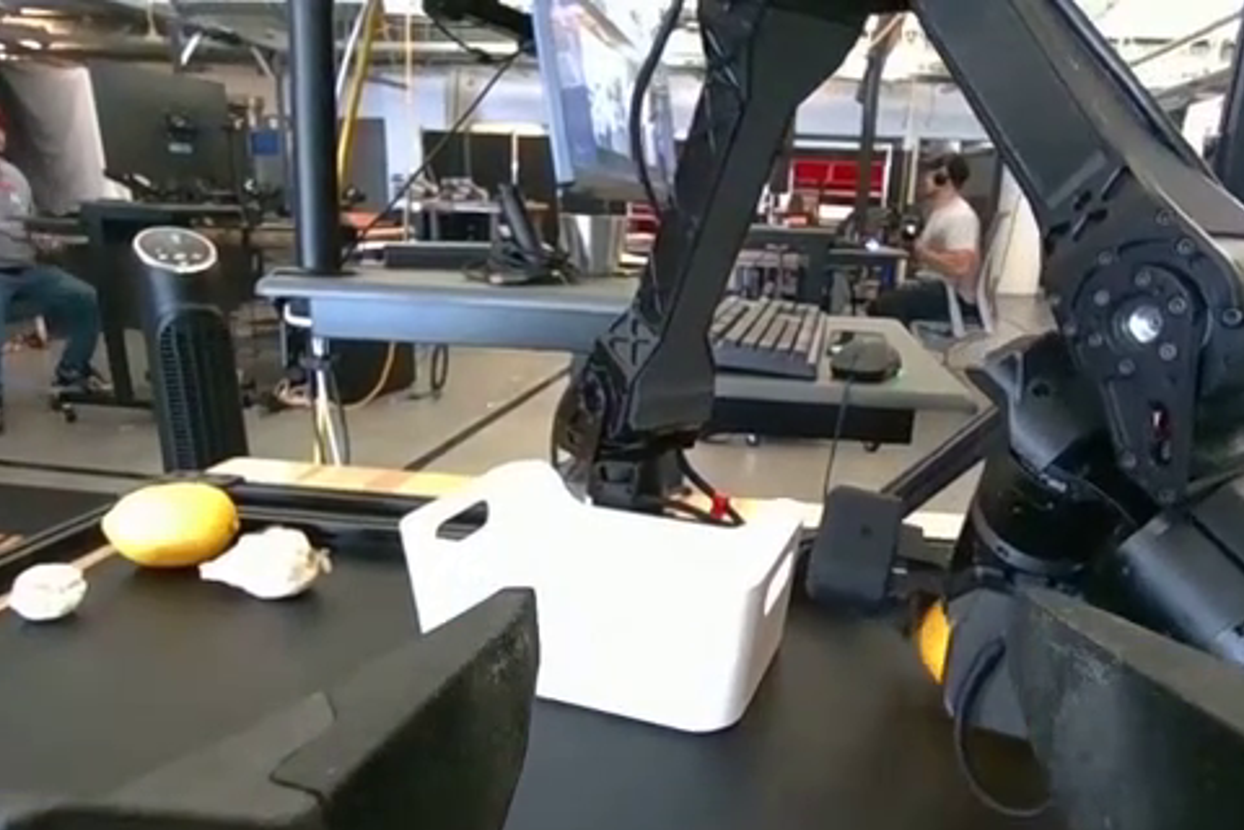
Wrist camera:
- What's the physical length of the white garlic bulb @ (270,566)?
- 7.3 cm
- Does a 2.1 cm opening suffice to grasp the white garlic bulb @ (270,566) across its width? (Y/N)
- N
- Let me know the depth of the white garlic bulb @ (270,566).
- 51.1 cm
